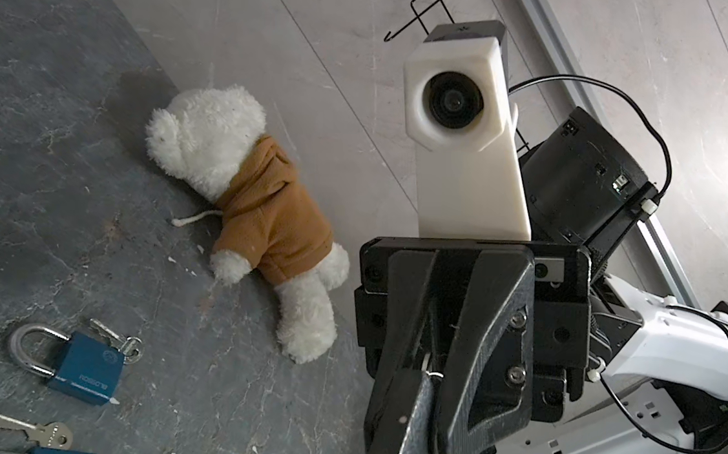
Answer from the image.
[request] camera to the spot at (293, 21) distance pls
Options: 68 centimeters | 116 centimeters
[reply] 68 centimeters
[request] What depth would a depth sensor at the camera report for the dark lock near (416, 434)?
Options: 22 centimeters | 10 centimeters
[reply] 10 centimeters
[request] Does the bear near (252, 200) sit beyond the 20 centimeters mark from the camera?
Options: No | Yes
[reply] Yes
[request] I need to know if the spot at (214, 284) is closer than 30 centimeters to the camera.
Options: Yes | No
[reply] No
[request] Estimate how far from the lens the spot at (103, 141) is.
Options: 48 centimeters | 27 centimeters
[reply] 48 centimeters
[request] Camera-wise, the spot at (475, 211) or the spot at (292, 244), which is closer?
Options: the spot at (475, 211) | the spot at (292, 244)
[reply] the spot at (475, 211)
